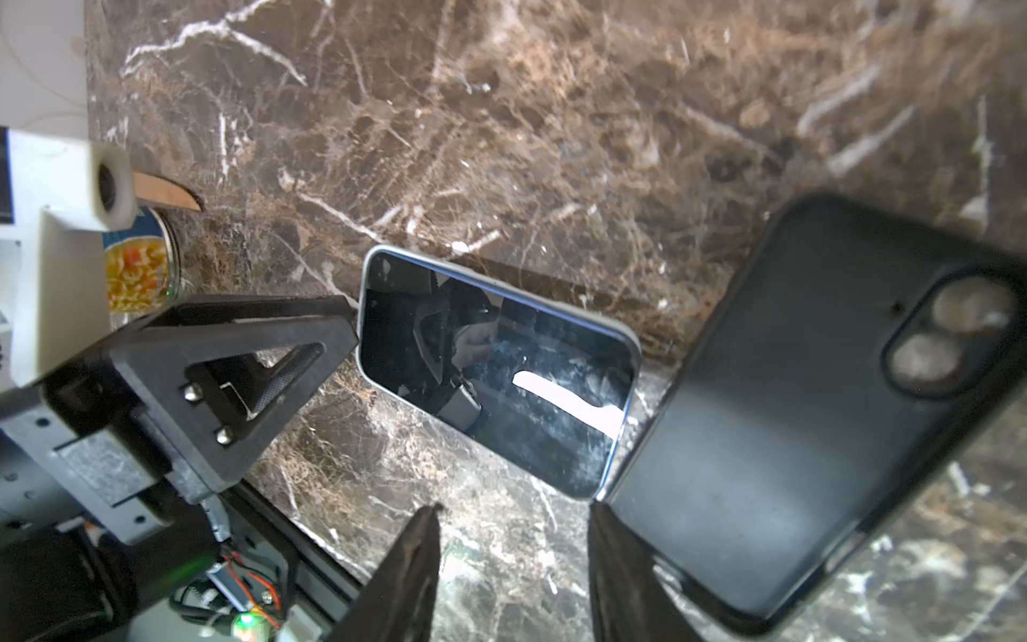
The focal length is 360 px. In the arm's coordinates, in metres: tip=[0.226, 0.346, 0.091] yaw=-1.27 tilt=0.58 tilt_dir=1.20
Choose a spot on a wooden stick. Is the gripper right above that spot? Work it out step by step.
Wooden stick: at (163, 194)
Where the gripper would land: (583, 421)
Offset right in the image ≈ -0.349 m
Offset up in the image ≈ 0.119 m
Image right, in the arm's axes = (cos(yaw), sin(yaw)) = (cos(-1.27), sin(-1.27)) = (0.296, -0.955)
Image up, in the arm's axes = (-sin(yaw), cos(yaw)) = (0.955, 0.296)
Move = offset right × image right + offset up × image up = -0.349 × (0.296, -0.955) + 0.119 × (0.955, 0.296) = (0.010, 0.369) m
New position = tip + move = (0.226, 0.346) + (0.010, 0.369) = (0.236, 0.715) m
Length of the move = √(0.010² + 0.369²) = 0.369 m
Lined up (within 0.02 m)? 0.369 ≥ 0.02, so no
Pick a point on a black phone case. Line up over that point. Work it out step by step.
Black phone case: at (779, 434)
Where the gripper would land: (583, 421)
Offset right in the image ≈ 0.071 m
Offset up in the image ≈ 0.006 m, after correcting for the viewing angle (in raw pixels, the point is below the landing spot)
Image right, in the arm's axes = (cos(yaw), sin(yaw)) = (cos(-1.27), sin(-1.27)) = (0.296, -0.955)
Image up, in the arm's axes = (-sin(yaw), cos(yaw)) = (0.955, 0.296)
Move = offset right × image right + offset up × image up = 0.071 × (0.296, -0.955) + 0.006 × (0.955, 0.296) = (0.027, -0.066) m
New position = tip + move = (0.226, 0.346) + (0.027, -0.066) = (0.253, 0.280) m
Length of the move = √(0.027² + (-0.066)²) = 0.071 m
Already lined up (within 0.02 m)? 0.071 ≥ 0.02, so no
